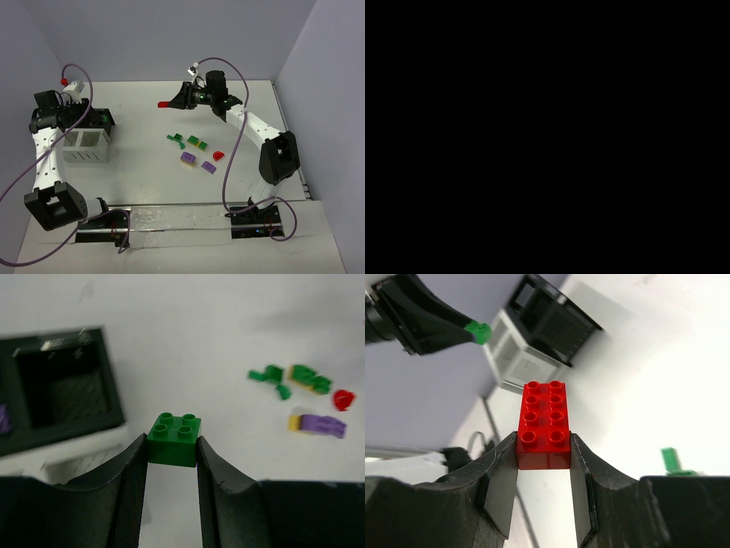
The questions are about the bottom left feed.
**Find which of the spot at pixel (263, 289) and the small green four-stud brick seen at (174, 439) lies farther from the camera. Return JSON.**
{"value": "spot at pixel (263, 289)"}

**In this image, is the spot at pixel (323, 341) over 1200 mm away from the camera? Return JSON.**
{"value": false}

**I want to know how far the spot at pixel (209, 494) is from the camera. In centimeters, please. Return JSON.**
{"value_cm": 7.7}

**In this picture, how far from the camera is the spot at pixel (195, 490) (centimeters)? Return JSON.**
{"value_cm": 39.4}

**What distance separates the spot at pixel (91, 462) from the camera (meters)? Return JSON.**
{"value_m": 0.308}

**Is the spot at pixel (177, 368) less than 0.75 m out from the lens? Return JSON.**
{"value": true}

